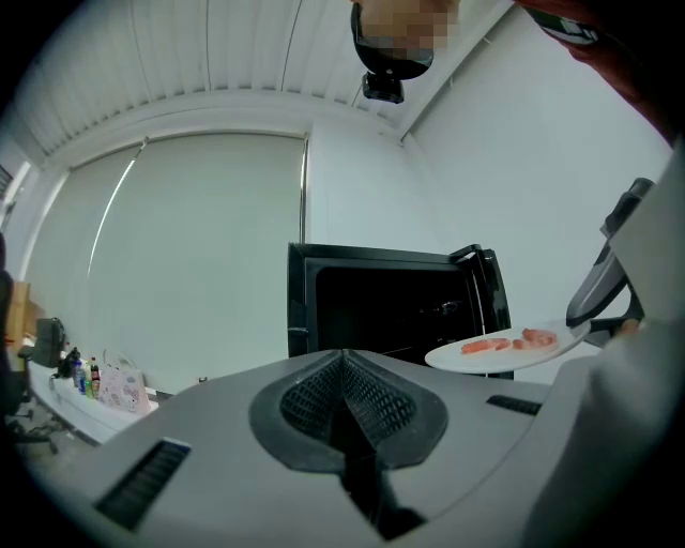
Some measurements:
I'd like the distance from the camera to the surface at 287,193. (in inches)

42.5in.

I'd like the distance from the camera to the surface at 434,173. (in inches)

51.7in.

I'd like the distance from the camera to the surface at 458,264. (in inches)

12.8in.

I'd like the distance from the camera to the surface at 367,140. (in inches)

51.6in.

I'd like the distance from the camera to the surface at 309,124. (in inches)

47.4in.

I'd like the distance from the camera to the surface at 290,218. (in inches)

40.9in.

